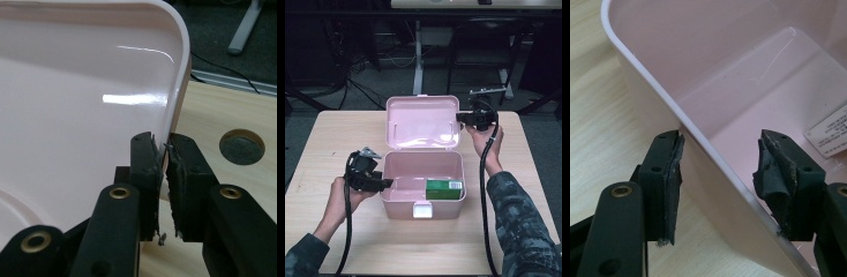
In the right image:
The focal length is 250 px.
Query: Depth of pixel <765, 69> from the viewer? Give it in meters. Number only.
Result: 0.254
Query: closer one? pixel <810, 205> / pixel <807, 137>
Result: pixel <810, 205>
Query: Quick one: pixel <786, 52> nearer the lens than pixel <815, 127>? Return a boolean.
Result: false
